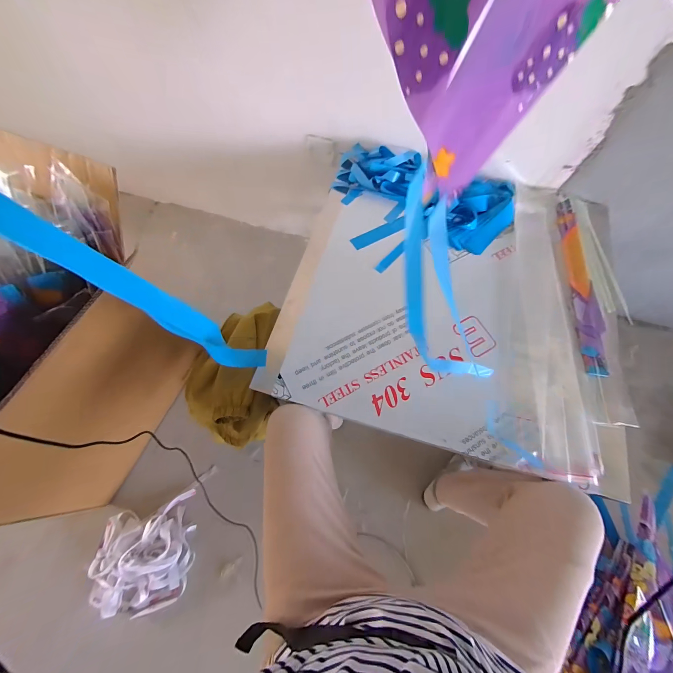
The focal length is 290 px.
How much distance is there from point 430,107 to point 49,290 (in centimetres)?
68.9

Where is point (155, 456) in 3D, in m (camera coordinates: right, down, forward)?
(-0.624, 0.413, 1.005)

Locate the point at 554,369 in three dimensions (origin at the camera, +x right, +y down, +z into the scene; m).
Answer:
(0.482, 0.072, 0.648)

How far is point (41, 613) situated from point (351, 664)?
107.8 centimetres

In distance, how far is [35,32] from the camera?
101.4 cm

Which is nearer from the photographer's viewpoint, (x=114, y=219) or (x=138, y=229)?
(x=114, y=219)

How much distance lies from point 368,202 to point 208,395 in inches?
25.77

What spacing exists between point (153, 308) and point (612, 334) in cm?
94.9

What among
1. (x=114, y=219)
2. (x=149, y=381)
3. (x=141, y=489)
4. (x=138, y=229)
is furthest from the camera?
(x=138, y=229)

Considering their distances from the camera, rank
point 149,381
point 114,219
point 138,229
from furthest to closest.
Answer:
point 138,229, point 149,381, point 114,219

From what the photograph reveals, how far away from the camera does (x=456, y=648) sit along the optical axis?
0.344 meters

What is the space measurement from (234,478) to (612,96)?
1444mm

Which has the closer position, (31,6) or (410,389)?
(410,389)

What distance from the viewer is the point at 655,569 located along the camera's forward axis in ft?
2.518

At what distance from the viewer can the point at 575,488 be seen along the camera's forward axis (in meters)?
0.553

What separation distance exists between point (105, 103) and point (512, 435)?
1849mm

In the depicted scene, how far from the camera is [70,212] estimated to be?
1.613 ft

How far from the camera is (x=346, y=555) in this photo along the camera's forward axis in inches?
18.82

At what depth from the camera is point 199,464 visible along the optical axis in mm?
975

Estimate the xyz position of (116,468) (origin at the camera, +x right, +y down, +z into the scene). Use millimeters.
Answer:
(-681, 407, 903)

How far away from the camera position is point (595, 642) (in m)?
0.712

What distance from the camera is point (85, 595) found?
850 millimetres

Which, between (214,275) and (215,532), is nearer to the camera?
(215,532)
